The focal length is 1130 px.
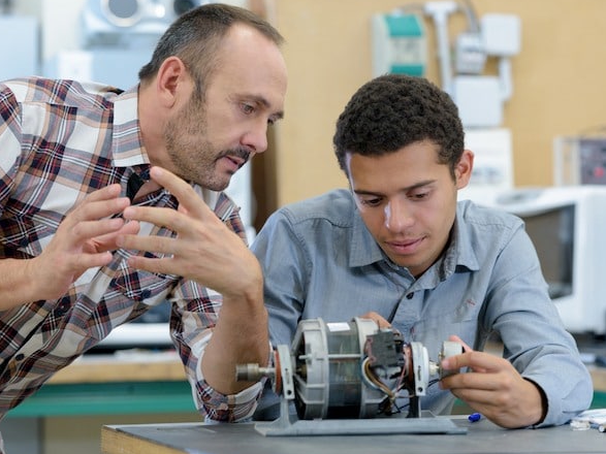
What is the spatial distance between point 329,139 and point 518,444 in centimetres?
258

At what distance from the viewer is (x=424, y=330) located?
1.83m

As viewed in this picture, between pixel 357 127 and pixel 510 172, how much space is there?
2.23 m

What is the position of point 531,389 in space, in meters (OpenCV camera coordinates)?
(0.31, 0.22, 1.55)

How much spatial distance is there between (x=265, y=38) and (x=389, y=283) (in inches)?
17.9

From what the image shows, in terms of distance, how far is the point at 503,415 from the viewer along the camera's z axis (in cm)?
152

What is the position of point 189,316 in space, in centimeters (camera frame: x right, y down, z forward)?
(-18, 15, 185)

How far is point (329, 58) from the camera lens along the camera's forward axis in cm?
388

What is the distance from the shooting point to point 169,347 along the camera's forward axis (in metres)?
3.40

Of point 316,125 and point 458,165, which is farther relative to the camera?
point 316,125

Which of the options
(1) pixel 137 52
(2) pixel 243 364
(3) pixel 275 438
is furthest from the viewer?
(1) pixel 137 52

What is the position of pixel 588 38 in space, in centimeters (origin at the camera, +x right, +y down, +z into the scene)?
(104, -69, 412)

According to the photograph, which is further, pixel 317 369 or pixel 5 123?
pixel 5 123

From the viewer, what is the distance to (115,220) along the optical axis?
144 centimetres

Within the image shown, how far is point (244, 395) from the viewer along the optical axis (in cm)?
169

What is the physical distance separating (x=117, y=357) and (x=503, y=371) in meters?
1.88

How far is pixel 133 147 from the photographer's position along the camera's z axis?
1.81 metres

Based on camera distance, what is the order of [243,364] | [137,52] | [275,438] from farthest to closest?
1. [137,52]
2. [243,364]
3. [275,438]

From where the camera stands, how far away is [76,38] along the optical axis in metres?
3.82

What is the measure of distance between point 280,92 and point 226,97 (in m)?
0.09

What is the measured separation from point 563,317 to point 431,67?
1.15 m

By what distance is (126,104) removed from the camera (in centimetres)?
185

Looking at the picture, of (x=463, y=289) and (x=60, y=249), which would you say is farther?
(x=463, y=289)
